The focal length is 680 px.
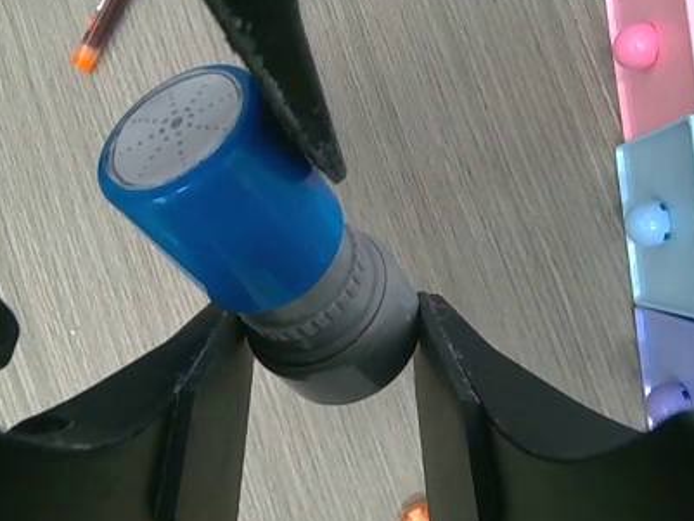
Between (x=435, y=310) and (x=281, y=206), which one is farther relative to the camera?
(x=435, y=310)

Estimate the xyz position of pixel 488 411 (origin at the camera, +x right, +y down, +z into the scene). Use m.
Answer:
(0.017, 0.018, 0.083)

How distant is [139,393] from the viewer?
0.089 meters

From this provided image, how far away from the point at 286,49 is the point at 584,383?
27.9cm

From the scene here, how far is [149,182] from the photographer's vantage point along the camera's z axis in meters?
0.091

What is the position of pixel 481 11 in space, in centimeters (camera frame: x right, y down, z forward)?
(6.4, -11.7, 31.3)

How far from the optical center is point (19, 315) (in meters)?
0.323

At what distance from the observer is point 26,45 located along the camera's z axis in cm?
32.2

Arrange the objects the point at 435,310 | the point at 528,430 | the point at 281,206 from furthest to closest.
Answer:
the point at 435,310
the point at 281,206
the point at 528,430

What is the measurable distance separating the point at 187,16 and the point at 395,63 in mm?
102

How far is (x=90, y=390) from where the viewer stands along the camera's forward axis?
91 millimetres

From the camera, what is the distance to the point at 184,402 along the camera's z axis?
8.6 cm

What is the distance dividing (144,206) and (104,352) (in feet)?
0.824

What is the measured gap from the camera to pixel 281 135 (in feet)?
0.314

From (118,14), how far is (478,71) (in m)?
0.174

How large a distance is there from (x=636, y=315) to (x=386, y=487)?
139 mm

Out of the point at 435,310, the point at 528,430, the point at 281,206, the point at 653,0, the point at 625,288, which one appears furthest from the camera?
the point at 625,288

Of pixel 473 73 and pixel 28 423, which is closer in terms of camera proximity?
pixel 28 423

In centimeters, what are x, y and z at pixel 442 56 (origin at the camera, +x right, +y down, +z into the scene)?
(4.5, -9.6, 31.4)

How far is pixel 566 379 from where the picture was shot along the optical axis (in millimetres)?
314

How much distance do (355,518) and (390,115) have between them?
0.188 metres

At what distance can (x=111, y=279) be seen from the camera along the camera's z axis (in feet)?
1.055

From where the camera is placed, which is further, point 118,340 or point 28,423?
point 118,340
